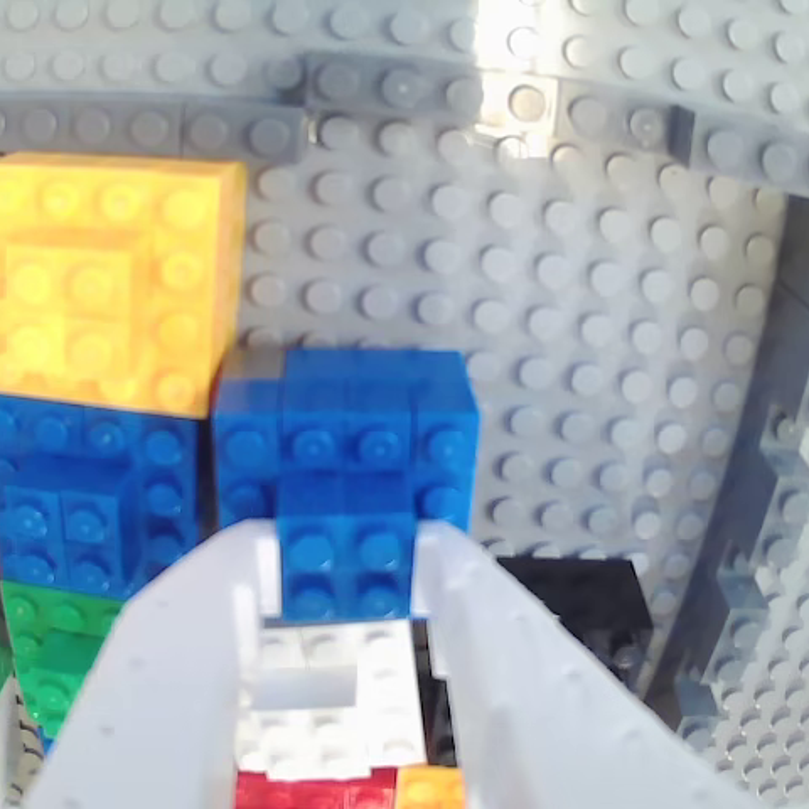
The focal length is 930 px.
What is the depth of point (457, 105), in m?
0.11
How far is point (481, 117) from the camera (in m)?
0.11
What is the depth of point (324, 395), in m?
0.12
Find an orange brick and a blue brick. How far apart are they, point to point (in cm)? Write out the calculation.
Orange brick: at (113, 253), depth: about 10.7 cm
Blue brick: at (91, 484), depth: about 11.7 cm
Gap across the image: about 2.9 cm
Depth gap = 11.7 - 10.7 = 1.0 cm
Total distance = sqrt(gap across the image^2 + depth gap^2) = sqrt(2.9^2 + 1.0^2) = 3.1 cm
